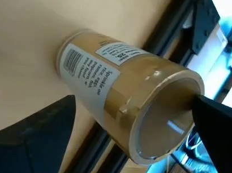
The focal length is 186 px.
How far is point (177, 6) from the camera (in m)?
0.20
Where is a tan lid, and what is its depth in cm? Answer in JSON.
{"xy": [121, 94], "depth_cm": 9.6}
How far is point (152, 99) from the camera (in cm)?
8.9
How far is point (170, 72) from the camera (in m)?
0.09
